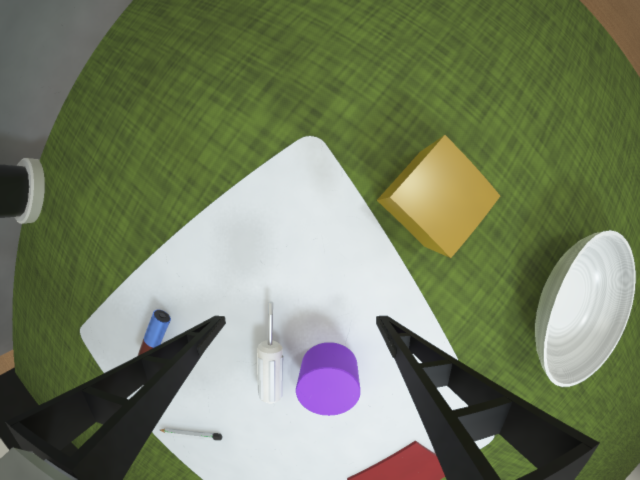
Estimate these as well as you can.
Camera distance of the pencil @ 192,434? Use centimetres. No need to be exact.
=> About 24 centimetres from the camera.
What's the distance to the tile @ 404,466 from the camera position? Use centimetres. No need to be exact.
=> 23 centimetres, roughly.
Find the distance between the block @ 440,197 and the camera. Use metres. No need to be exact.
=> Roughly 0.15 metres from the viewpoint.
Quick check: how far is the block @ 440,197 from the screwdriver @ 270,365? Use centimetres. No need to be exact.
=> Straight line: 17 centimetres.
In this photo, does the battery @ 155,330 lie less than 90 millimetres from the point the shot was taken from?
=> No
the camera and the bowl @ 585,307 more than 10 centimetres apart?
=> Yes
